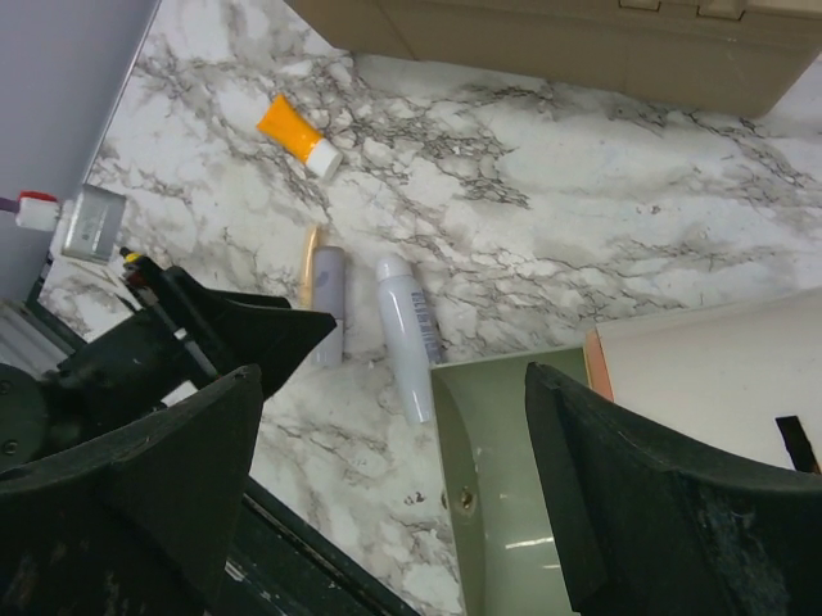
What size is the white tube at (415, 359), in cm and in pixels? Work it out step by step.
Physical size ≈ 15.4 cm
Edge pixels: (394, 255), (428, 420)
Size in pixels = √((428 - 394)² + (420 - 255)²) = 168 px
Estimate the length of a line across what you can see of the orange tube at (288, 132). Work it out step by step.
Physical size ≈ 3.4 cm
Edge pixels: (281, 143), (300, 117)
Size in pixels = √((300 - 281)² + (143 - 117)²) = 32 px
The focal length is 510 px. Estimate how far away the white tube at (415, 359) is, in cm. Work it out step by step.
Distance = focal length · physical size / size in pixels = 510 · 15.4 / 168 = 46.8 cm
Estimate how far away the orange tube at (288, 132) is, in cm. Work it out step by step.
Distance = focal length · physical size / size in pixels = 510 · 3.4 / 32 = 54.2 cm
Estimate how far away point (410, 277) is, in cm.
45.9
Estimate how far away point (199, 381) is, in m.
0.311
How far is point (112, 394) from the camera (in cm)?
29.4
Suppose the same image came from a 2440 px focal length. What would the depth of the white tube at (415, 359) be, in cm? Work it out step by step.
Distance = focal length · physical size / size in pixels = 2440 · 15.4 / 168 = 223.7 cm
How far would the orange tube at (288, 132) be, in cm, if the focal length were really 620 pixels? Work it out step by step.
Distance = focal length · physical size / size in pixels = 620 · 3.4 / 32 = 65.9 cm
